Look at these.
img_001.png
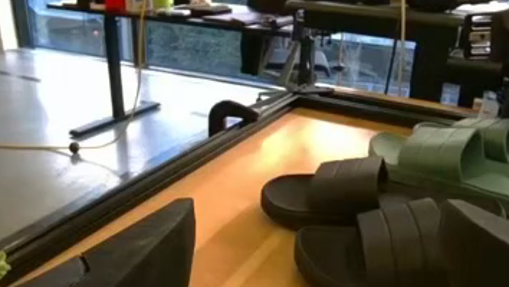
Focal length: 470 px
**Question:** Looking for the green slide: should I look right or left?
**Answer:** Right

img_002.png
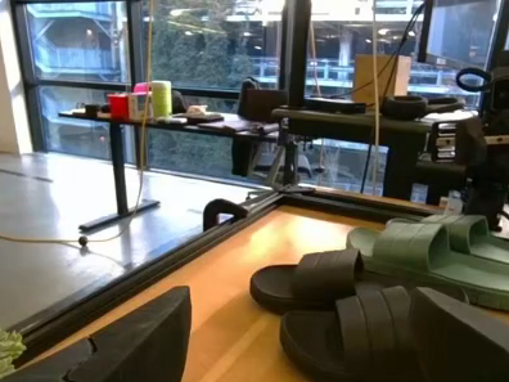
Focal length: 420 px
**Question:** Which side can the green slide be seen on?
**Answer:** Right

